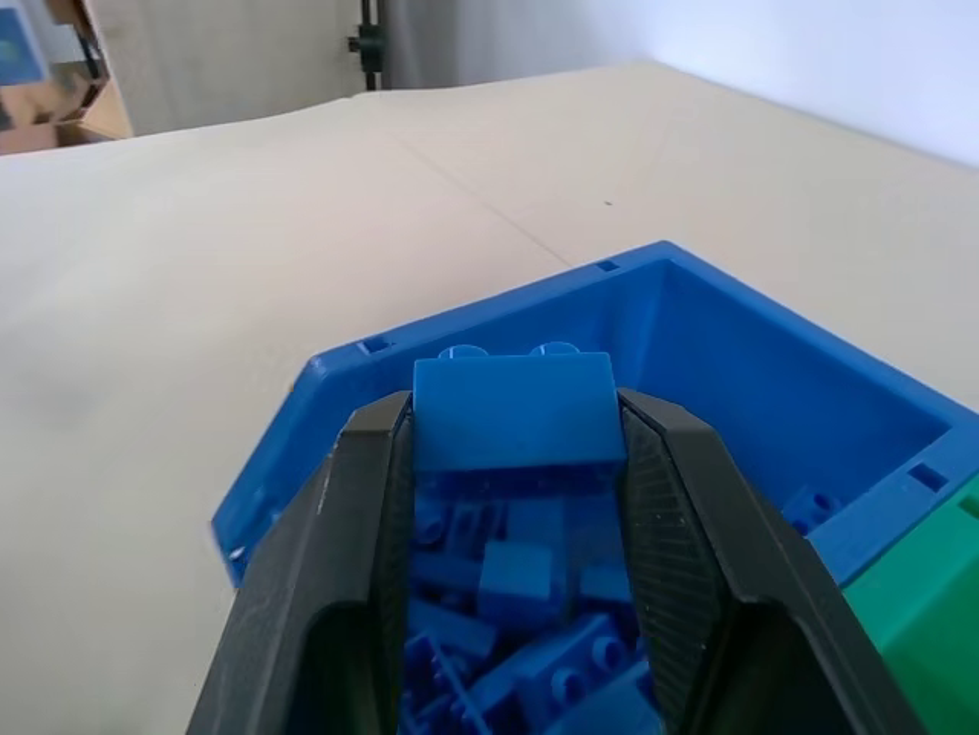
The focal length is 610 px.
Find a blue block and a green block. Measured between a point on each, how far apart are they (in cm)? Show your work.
Blue block: at (517, 601), depth ≈ 16.4 cm
Green block: at (915, 601), depth ≈ 11.8 cm
Difference in the image plane ≈ 7.8 cm
Depth difference = 16.4 − 11.8 = 4.6 cm
Distance = √(difference in the image plane² + depth difference²) = √(7.8² + 4.6²) = 9.1 cm
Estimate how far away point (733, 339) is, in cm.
20.4
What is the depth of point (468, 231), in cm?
41.2
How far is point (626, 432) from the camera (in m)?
0.090
